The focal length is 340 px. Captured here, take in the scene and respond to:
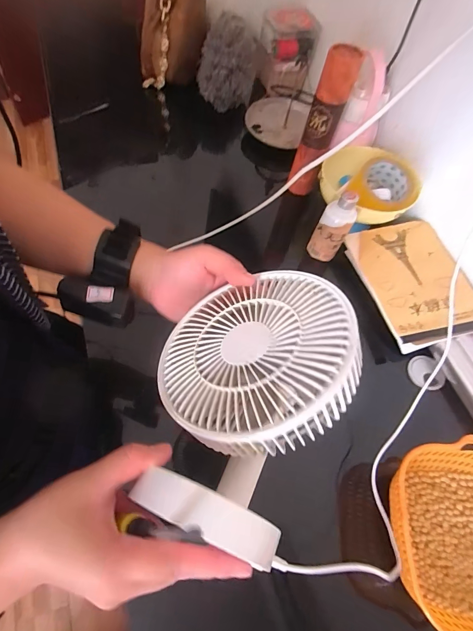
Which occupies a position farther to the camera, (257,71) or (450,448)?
(257,71)

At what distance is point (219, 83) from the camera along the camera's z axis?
2.735 feet

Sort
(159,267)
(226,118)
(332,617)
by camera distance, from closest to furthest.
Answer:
(159,267), (332,617), (226,118)

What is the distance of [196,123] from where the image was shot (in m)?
0.964

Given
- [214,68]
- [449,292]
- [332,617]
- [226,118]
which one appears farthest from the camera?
[226,118]

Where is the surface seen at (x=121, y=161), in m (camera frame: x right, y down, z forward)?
(-0.380, -0.479, 1.110)

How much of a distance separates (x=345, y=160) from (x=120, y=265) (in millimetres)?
578

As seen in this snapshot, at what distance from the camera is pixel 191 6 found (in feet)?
2.689

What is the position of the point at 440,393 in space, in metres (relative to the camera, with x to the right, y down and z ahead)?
(0.319, 0.131, 0.561)

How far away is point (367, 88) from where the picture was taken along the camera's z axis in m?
0.674

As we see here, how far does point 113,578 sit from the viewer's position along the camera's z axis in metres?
0.160

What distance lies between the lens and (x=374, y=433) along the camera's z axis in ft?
1.952

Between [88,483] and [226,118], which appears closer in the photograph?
[88,483]

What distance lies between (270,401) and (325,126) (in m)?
0.595

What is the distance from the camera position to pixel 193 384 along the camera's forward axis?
0.782 feet

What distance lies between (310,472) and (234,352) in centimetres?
48.6

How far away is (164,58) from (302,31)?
330 mm

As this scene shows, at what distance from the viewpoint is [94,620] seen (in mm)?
783

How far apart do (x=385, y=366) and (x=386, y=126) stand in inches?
17.17

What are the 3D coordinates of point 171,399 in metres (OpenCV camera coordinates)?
(-0.049, 0.064, 0.239)

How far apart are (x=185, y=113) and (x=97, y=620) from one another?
1.383m

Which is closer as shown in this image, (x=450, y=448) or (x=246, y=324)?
(x=246, y=324)

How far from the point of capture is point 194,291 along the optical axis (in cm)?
31.1
